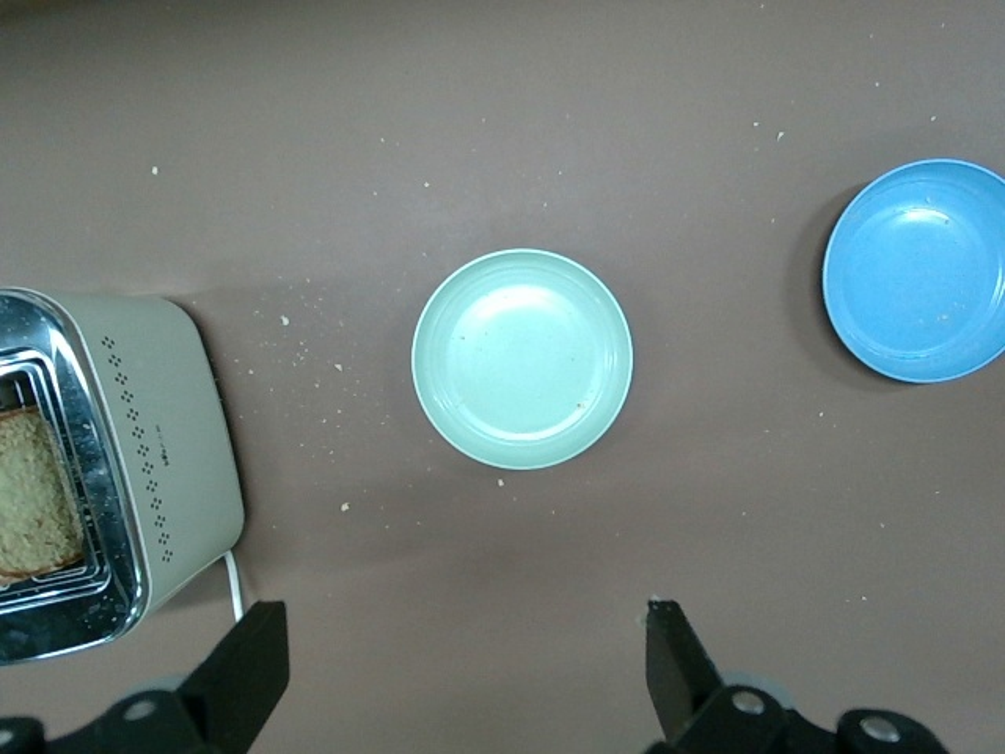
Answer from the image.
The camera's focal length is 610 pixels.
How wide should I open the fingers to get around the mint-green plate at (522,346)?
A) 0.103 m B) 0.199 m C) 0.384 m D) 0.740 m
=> B)
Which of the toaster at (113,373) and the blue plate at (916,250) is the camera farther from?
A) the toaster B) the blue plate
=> B)
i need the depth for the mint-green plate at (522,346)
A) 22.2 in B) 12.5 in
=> A)
